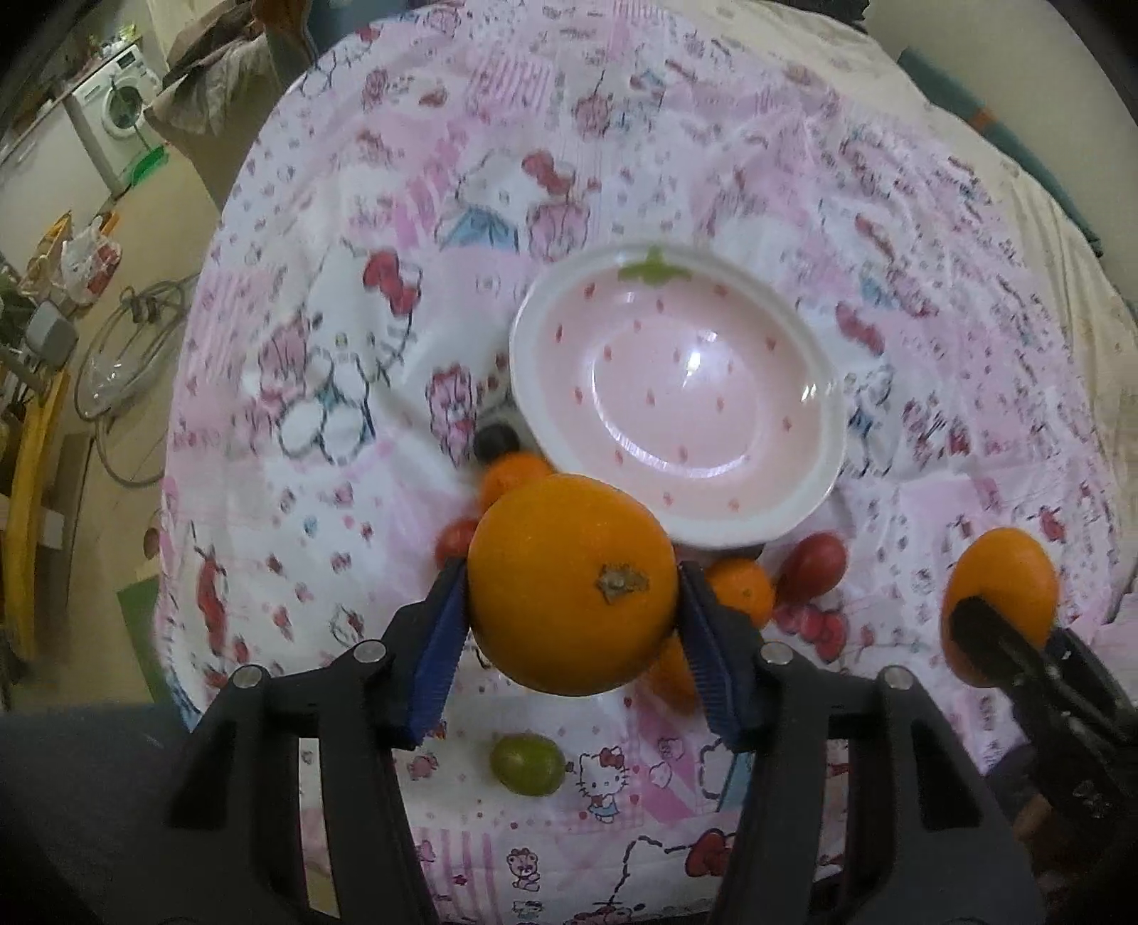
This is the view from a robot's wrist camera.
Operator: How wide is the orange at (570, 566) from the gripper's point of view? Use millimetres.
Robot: 50 mm, roughly.
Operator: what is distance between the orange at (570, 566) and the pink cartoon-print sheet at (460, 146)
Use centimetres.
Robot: approx 35.5 cm
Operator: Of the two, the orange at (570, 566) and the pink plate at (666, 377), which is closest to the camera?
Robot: Should be the orange.
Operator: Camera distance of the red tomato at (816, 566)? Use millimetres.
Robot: Depth: 195 mm.
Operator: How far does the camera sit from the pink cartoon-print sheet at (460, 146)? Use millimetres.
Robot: Around 289 mm.
